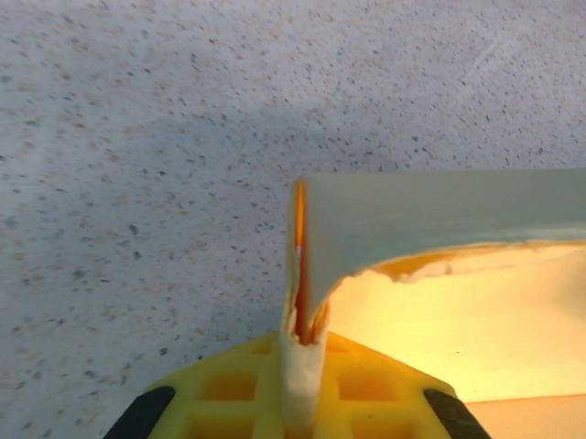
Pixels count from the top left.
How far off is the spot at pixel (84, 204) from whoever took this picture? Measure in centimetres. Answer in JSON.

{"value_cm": 14.9}

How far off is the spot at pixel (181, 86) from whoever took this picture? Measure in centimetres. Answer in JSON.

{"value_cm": 18.6}

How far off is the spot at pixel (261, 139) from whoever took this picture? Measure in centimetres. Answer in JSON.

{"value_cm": 18.8}

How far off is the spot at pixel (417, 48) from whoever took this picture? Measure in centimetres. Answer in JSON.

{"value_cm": 25.8}

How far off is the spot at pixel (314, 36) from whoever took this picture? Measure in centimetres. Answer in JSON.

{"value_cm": 23.0}

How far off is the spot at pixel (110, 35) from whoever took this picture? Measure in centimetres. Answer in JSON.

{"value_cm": 18.4}

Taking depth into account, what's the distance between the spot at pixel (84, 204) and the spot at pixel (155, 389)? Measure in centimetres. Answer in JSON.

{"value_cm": 11.3}

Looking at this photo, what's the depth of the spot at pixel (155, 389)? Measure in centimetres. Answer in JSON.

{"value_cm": 6.3}

